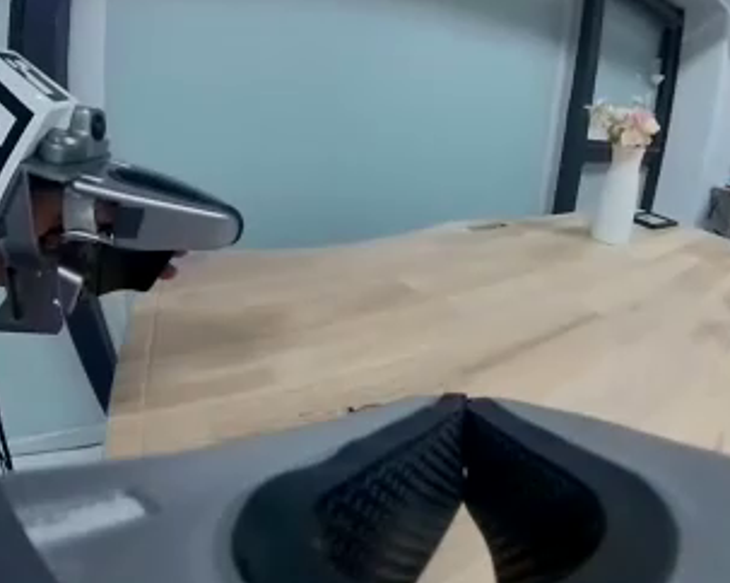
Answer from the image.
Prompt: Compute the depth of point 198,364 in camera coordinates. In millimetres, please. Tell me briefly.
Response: Measured from the camera, point 198,364 is 404 mm away.

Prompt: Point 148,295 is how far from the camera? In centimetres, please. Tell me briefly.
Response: The distance between the lens and point 148,295 is 53.1 cm.

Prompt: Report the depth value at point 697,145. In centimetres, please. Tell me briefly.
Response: Point 697,145 has a depth from the camera of 144.3 cm.

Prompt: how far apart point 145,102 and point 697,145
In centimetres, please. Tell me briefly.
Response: As the crow flies, point 145,102 to point 697,145 is 260.0 cm.

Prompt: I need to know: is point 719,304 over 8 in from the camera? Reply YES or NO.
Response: YES

